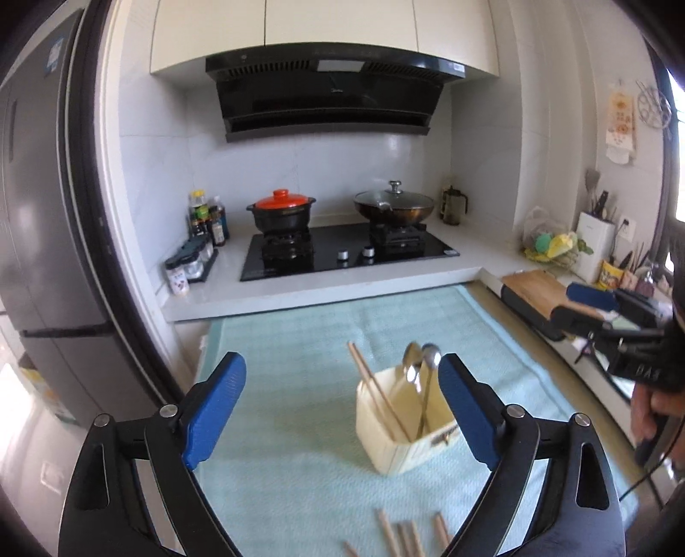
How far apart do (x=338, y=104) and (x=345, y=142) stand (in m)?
0.221

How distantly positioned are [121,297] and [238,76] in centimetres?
78.5

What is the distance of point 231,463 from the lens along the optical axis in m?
0.344

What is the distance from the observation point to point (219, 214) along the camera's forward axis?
101.4 cm

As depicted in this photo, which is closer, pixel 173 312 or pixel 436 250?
pixel 173 312

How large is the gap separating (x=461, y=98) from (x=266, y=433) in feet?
4.762

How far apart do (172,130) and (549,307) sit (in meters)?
1.356

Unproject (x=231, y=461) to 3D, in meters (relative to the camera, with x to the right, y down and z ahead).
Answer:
(-0.184, 0.300, 0.346)

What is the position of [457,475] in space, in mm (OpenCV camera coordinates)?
(187, 308, 311)

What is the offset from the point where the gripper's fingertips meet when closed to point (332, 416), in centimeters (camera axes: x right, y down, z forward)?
(-1.3, 20.6, 30.8)

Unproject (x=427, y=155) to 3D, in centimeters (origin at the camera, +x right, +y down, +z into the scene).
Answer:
(43.6, -63.5, 115.7)

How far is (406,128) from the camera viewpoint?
0.996 meters

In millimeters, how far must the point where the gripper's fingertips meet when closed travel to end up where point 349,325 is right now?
540

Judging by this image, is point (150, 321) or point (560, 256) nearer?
point (150, 321)

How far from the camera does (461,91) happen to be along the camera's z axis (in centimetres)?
92.1

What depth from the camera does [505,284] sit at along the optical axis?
0.683m

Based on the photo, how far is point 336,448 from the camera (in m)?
0.381

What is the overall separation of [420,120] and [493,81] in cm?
39.8

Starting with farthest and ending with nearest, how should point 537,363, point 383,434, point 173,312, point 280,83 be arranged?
point 280,83, point 173,312, point 537,363, point 383,434

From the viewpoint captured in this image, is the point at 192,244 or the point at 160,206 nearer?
the point at 160,206

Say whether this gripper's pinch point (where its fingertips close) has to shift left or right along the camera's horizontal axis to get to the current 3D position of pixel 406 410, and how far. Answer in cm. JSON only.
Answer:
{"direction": "right", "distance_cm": 12.0}

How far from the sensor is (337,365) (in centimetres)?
55.1

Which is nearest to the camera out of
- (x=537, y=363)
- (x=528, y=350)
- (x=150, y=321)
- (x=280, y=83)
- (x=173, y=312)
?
(x=537, y=363)

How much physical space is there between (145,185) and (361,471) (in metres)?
0.866

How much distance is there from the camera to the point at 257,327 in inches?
26.07

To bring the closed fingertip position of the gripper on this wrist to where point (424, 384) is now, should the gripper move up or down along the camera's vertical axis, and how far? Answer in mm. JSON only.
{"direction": "down", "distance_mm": 127}

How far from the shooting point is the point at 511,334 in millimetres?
593
